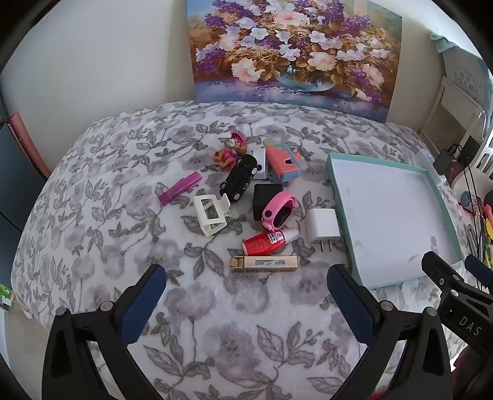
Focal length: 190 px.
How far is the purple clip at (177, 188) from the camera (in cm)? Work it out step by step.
Physical size ≈ 8.1 cm
Edges: (159, 201), (200, 174)
Size in pixels = √((200 - 159)² + (201 - 174)²) = 49 px
Depth = focal length · physical size / size in pixels = 190 · 8.1 / 49 = 31.4 cm
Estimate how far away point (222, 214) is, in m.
0.252
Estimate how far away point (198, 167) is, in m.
0.331
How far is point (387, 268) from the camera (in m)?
0.215
